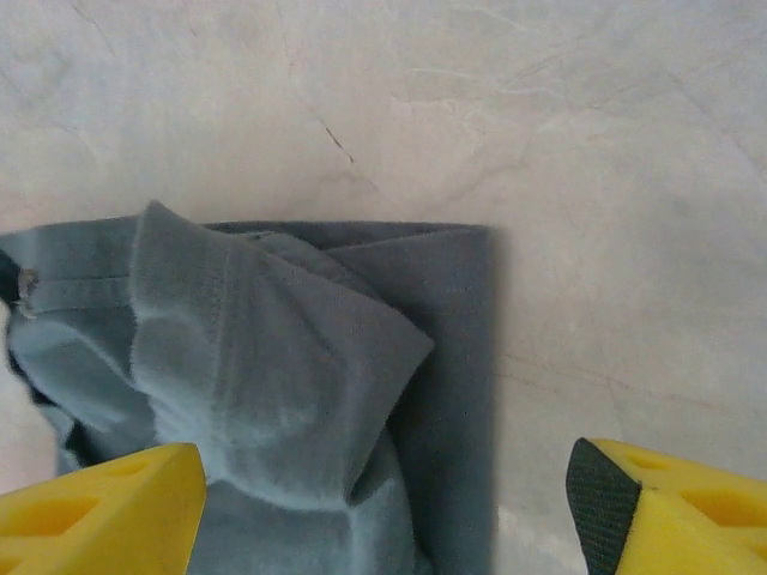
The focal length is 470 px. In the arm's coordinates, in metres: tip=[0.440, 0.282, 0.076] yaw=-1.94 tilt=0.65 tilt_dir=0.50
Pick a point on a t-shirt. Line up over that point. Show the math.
T-shirt: pixel (301, 395)
Going straight down, the gripper lands at: (481, 395)
Offset right in the image ≈ -0.036 m
Offset up in the image ≈ 0.004 m
Image right, in the arm's axes = (cos(yaw), sin(yaw)) = (cos(-1.94), sin(-1.94)) = (-0.361, -0.933)
Image up, in the arm's axes = (-sin(yaw), cos(yaw)) = (0.933, -0.361)
Move = offset right × image right + offset up × image up = -0.036 × (-0.361, -0.933) + 0.004 × (0.933, -0.361) = (0.017, 0.032) m
New position = tip + move = (0.440, 0.282) + (0.017, 0.032) = (0.457, 0.314) m
Length of the move = √(0.017² + 0.032²) = 0.036 m
Already lined up (within 0.02 m)? 0.036 ≥ 0.02, so no
